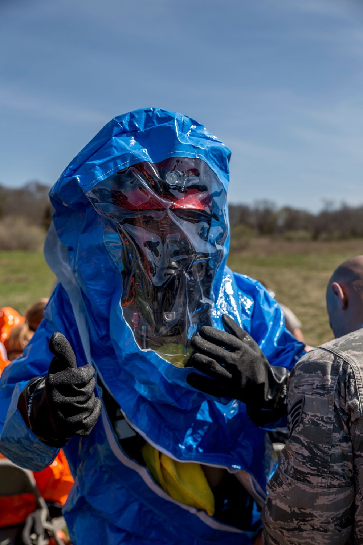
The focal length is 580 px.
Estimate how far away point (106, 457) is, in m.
0.951
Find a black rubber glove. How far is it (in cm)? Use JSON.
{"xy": [61, 397], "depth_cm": 83.2}
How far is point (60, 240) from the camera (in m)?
1.051
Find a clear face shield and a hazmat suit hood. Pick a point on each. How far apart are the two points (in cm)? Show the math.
Clear face shield: pixel (166, 248), depth ≈ 98.3 cm
Hazmat suit hood: pixel (159, 282), depth ≈ 99.1 cm
Gap across the image ≈ 5.9 cm
Depth gap = 99.1 - 98.3 = 0.8 cm
Distance = √(gap across the image² + depth gap²) = √(5.9² + 0.8²) = 6.0 cm
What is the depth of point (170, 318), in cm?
99.5
